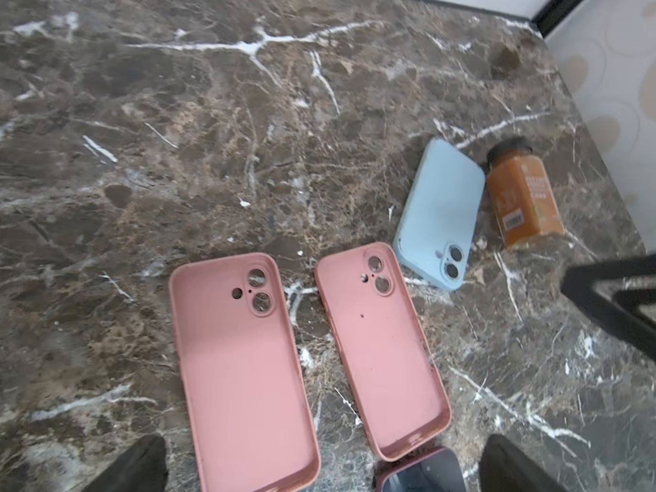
how long is the orange spice bottle
Measure in mm. A rough figure will do.
Answer: about 104mm
Figure out whether the pink phone case @ <256, 447> or the orange spice bottle is nearer the camera.
Answer: the pink phone case
